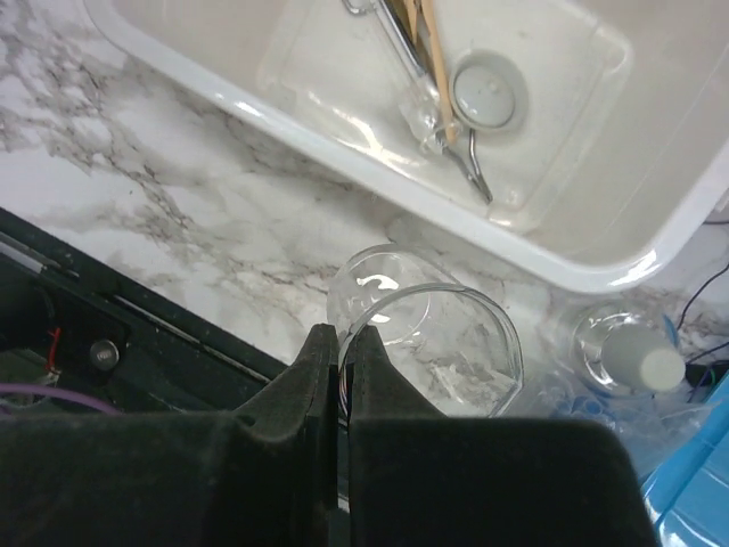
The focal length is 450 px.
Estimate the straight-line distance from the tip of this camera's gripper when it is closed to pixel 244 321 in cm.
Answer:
29.2

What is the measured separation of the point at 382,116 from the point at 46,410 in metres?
0.442

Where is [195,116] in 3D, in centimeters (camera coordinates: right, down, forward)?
(-15.7, -14.5, 40.5)

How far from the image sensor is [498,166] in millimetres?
378

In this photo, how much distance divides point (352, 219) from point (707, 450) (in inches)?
13.59

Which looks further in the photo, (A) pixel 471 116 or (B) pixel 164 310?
(B) pixel 164 310

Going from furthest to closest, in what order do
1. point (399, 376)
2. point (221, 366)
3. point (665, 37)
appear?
point (221, 366) → point (665, 37) → point (399, 376)

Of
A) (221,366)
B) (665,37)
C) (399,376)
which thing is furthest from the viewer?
(221,366)

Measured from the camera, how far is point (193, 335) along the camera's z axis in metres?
0.427

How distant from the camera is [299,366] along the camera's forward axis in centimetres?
10.3

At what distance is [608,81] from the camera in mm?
360

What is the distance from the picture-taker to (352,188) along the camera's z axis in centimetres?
39.5

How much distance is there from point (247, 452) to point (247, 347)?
398 millimetres

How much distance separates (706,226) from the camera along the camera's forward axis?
0.362 metres

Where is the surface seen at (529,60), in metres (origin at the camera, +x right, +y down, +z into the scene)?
(0.133, -0.177, 0.366)

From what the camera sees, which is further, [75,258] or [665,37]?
[75,258]

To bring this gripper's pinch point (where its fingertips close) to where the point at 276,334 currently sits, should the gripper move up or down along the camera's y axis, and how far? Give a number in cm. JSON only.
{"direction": "down", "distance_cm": 3.5}

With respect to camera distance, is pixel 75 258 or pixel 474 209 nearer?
pixel 474 209

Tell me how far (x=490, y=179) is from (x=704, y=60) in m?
0.157

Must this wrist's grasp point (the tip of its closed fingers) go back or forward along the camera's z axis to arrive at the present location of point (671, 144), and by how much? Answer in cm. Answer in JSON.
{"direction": "forward", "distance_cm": 10.8}

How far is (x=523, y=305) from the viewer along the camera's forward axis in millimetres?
386

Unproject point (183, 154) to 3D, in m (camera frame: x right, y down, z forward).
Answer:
(-0.169, -0.112, 0.410)

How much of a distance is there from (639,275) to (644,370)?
0.116 metres

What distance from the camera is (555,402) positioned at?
0.343 m

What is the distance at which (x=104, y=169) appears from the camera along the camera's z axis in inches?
16.58

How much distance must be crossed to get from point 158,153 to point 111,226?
8.5cm

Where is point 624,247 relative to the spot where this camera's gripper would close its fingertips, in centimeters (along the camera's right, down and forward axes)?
(13.4, -3.4, 7.2)
